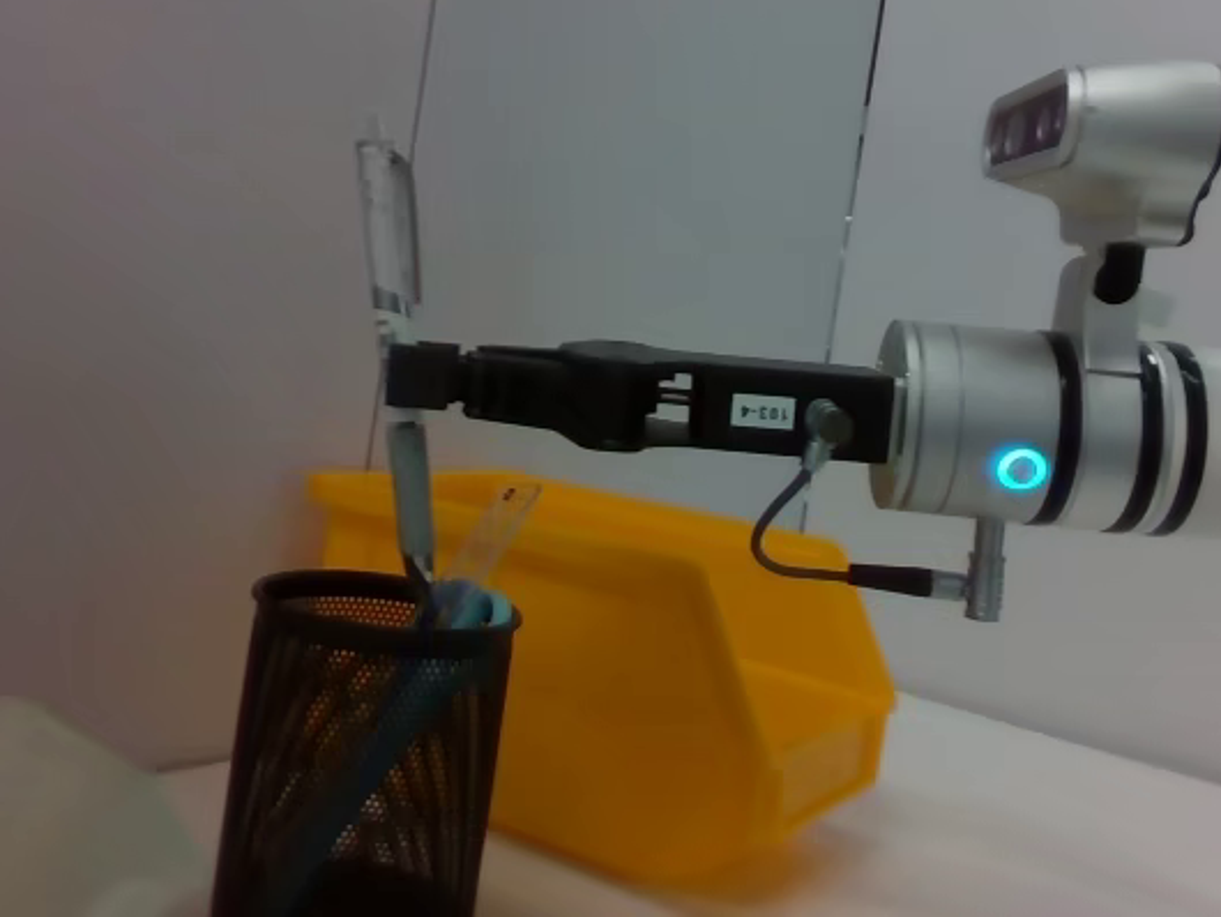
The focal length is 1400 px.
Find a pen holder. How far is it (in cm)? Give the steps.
Position in the image: (372, 710)
Opposite edges: (236, 736), (494, 771)
Apparent size = sqrt((494 - 236)**2 + (771 - 736)**2) = 260 px
Physical size ~ 7.7 cm
Depth = focal length * physical size / apparent size = 1400 * 7.7 / 260 = 41.5 cm
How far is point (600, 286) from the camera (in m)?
0.757
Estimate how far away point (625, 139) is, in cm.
75.5
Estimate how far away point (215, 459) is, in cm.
56.1
